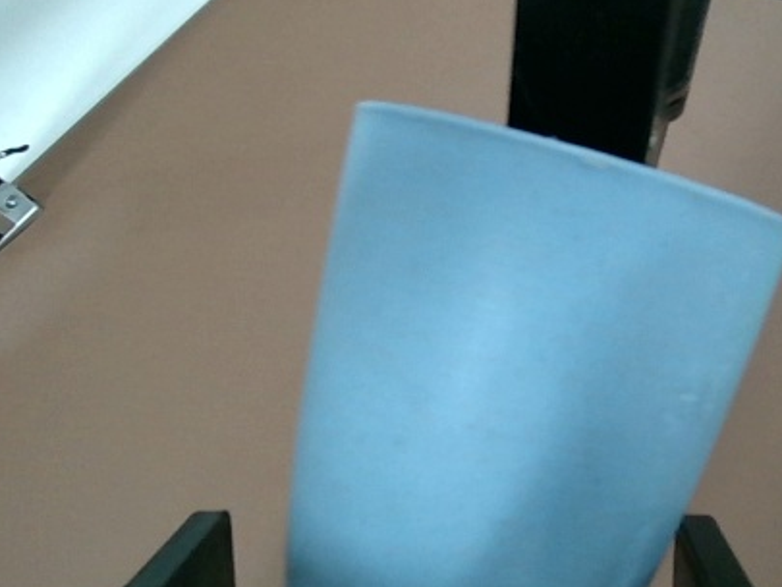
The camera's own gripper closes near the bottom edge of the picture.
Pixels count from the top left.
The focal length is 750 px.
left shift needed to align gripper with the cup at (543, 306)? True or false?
False.
